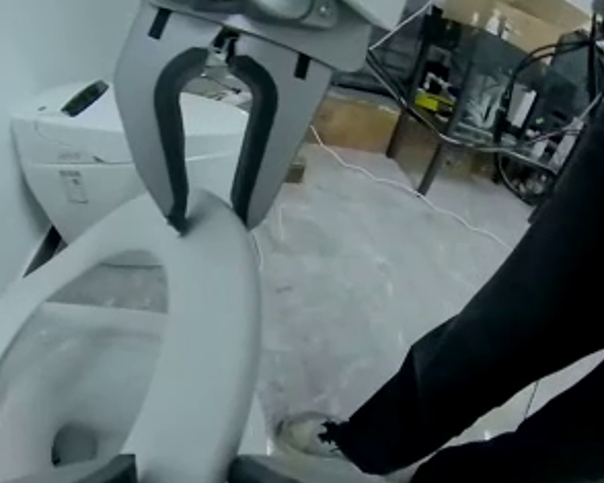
Not the pixel distance, the real one: how far is pixel column 276, row 253 from pixel column 268, row 151? Tell me briefly.
Answer: approx 0.961 meters
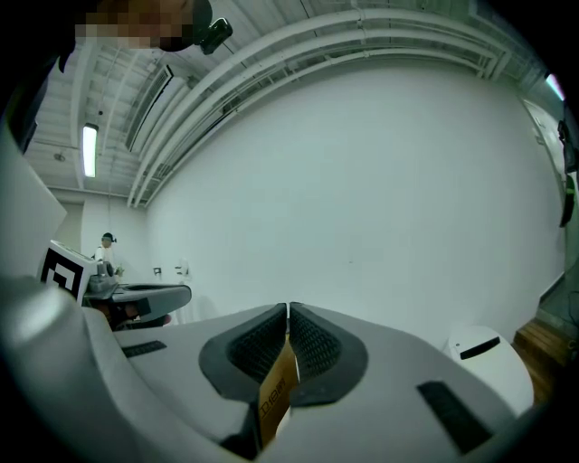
Not the pixel distance, the real one: how far is pixel column 239, row 244 from pixel column 229, row 248? Tell me briefly.
Answer: approx 0.120 meters
